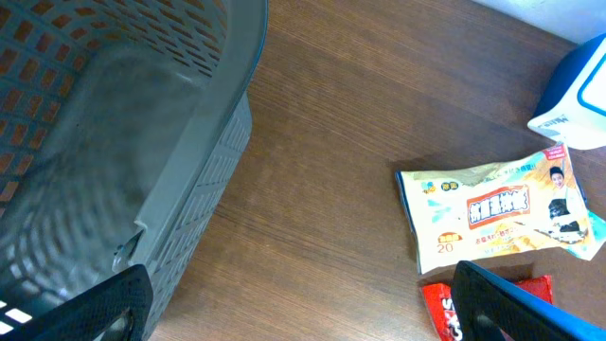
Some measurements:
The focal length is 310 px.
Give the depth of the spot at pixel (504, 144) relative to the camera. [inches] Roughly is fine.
Close to 17 in.

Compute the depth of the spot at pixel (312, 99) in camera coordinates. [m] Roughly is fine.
0.43 m or so.

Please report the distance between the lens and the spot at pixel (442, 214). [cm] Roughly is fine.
About 39 cm from the camera.

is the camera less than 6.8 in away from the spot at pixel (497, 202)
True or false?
false

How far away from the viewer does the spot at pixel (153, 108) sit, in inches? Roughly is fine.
I'd say 16 in.

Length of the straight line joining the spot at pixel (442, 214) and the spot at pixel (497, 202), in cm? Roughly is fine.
About 7 cm, straight-line.

